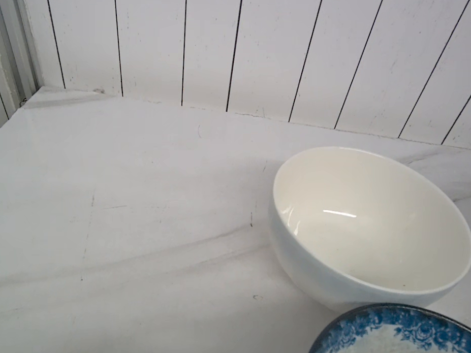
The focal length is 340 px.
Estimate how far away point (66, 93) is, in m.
0.412
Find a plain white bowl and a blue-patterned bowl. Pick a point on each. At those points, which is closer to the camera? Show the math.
Plain white bowl: at (372, 237), depth ≈ 25.2 cm
Blue-patterned bowl: at (403, 349), depth ≈ 17.5 cm
Depths: 17.5 < 25.2
Answer: blue-patterned bowl
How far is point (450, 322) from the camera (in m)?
0.166
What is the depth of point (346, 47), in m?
0.362
